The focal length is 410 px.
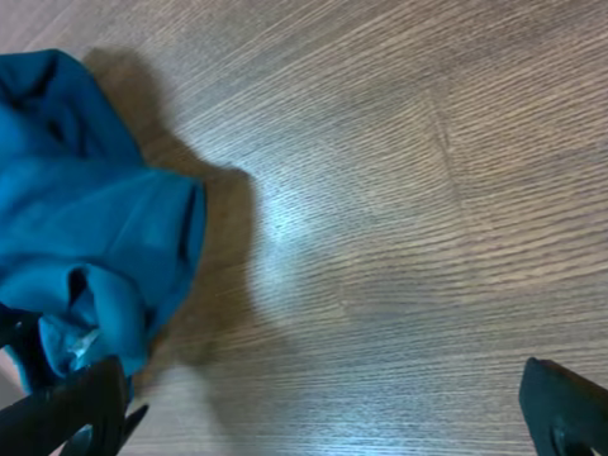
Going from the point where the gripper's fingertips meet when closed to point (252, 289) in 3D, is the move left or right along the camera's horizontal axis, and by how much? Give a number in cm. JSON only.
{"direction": "left", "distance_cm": 3.8}

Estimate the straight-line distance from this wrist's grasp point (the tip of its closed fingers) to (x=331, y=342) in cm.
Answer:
14.1

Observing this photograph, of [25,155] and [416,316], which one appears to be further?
[25,155]

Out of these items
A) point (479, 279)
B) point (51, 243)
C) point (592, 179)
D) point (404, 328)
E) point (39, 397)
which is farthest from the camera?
point (51, 243)

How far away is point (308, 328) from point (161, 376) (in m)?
0.140

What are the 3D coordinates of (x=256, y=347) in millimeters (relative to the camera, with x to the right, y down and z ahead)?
(-29, 75, 262)

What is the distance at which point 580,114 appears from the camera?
0.525 ft

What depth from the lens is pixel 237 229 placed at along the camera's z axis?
10.28 inches

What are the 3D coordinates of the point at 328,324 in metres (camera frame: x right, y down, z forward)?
(0.014, 0.055, 0.232)

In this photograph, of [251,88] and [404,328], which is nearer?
[404,328]

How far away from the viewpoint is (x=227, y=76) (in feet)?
0.834

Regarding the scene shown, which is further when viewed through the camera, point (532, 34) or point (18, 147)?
point (18, 147)

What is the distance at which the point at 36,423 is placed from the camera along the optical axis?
68 mm

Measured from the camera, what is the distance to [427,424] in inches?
8.14

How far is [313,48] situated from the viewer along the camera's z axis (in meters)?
0.222

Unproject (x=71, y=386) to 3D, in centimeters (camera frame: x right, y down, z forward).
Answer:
(-4.2, 2.9, 7.8)

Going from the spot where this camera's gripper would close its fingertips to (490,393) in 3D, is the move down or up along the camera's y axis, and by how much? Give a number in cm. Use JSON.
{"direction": "down", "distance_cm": 4.4}

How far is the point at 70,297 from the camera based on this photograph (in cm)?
24.3

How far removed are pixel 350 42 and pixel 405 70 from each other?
3.5 cm

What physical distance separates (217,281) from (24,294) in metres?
0.108

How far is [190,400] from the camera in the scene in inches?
11.74

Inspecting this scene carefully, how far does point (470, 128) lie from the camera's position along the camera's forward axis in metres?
0.183

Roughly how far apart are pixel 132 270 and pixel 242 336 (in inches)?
3.07

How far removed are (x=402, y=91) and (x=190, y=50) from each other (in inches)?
5.78

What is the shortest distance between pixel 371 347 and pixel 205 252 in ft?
0.413

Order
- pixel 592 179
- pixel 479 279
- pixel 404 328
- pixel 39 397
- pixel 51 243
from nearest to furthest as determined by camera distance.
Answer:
pixel 39 397 < pixel 592 179 < pixel 479 279 < pixel 404 328 < pixel 51 243

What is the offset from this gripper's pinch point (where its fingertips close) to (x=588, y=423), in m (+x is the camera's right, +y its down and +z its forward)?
(0.044, 0.000, -0.026)
